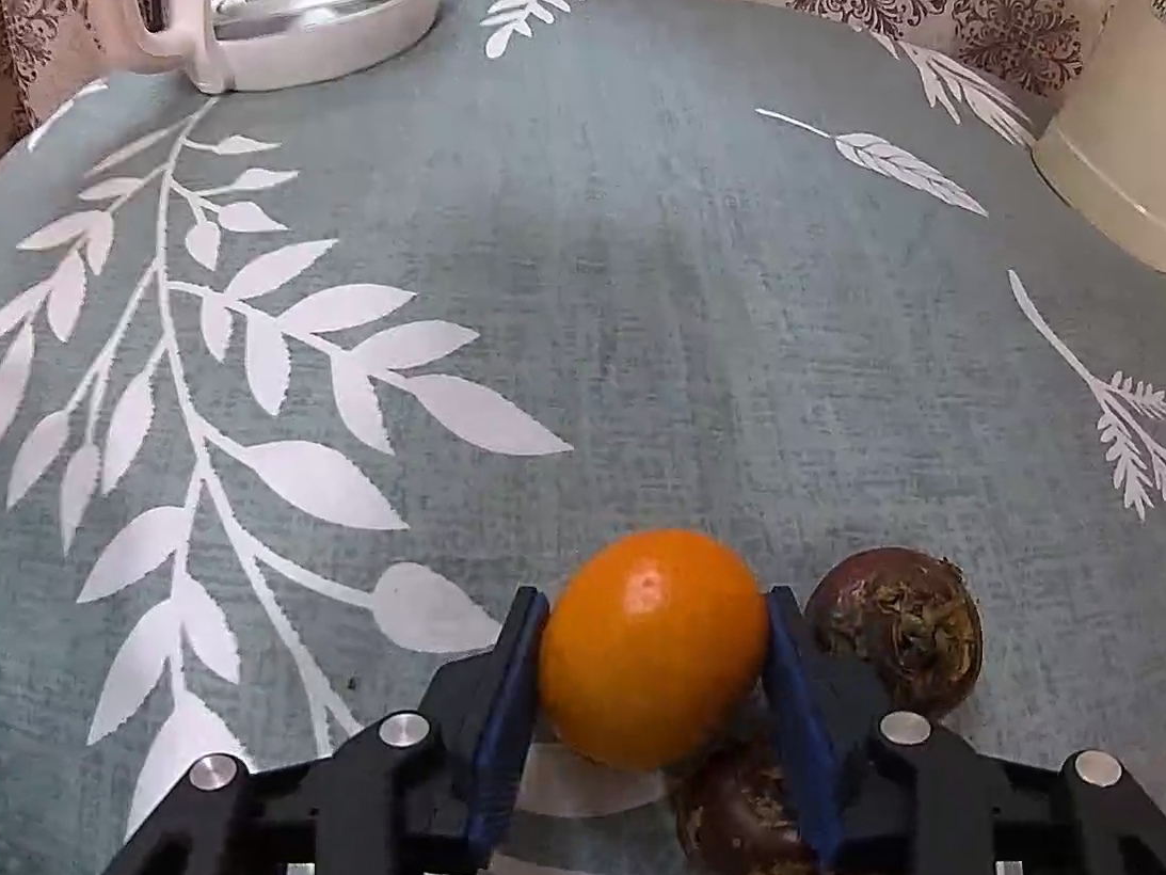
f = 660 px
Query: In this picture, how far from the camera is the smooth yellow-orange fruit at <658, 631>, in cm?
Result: 9.9 cm
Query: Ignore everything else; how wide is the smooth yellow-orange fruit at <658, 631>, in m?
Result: 0.034 m
